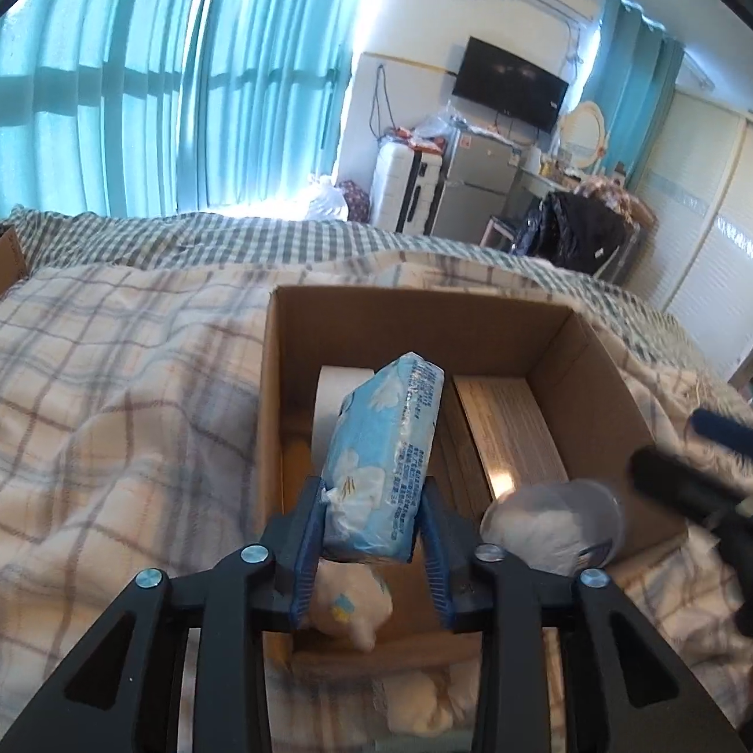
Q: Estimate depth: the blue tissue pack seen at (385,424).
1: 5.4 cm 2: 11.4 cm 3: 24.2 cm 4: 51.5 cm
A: 2: 11.4 cm
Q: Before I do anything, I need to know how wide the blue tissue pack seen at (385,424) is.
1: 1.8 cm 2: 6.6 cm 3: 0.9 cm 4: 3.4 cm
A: 4: 3.4 cm
